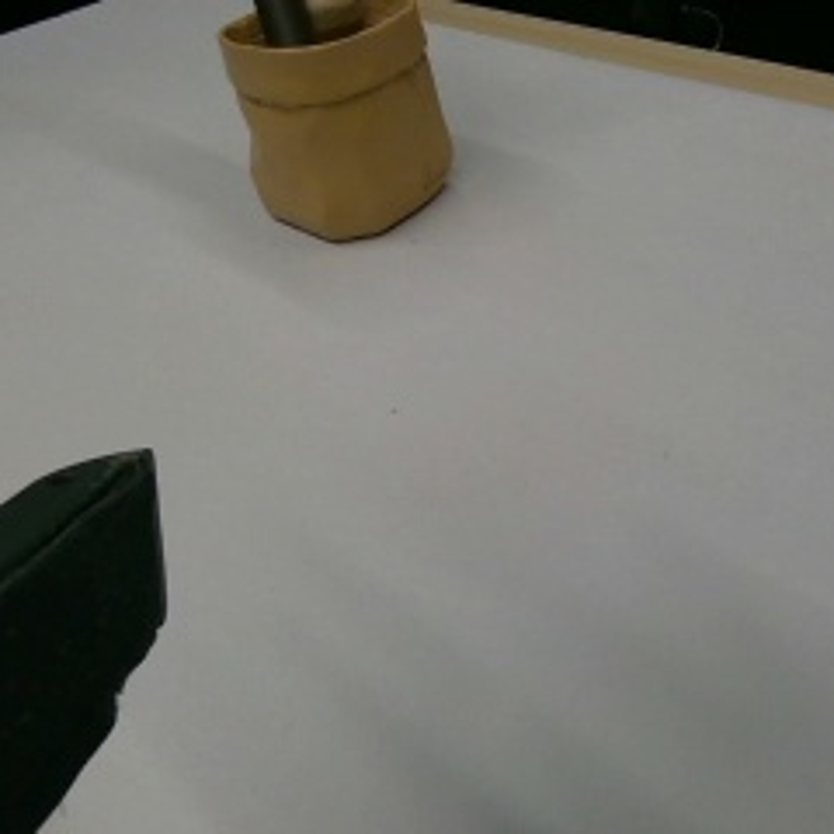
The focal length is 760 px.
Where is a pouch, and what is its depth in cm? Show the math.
Pixel: (338, 119)
Opposite edges: (250, 133), (436, 90)
Size in pixels = sqrt((436 - 250)^2 + (133 - 90)^2) = 191 px
Actual size: about 7.6 cm
Distance = focal length * actual size / size in pixels = 760 * 7.6 / 191 = 30.2 cm
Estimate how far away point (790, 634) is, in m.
0.173
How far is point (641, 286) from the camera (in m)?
0.270
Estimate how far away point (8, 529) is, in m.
0.068
